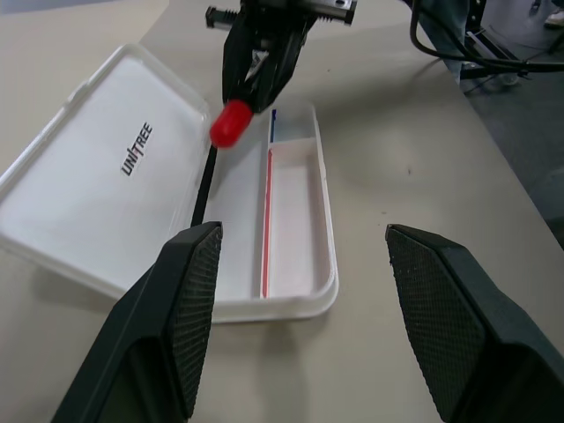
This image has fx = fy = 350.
As far as I can tell, pixel (144,84) is 25.3 centimetres from the camera.
As far as I can tell, pixel (100,155) is 19.2 centimetres from the camera.
As far as I can tell, the thin blue pen near (272,121) is 29.5 centimetres from the camera.
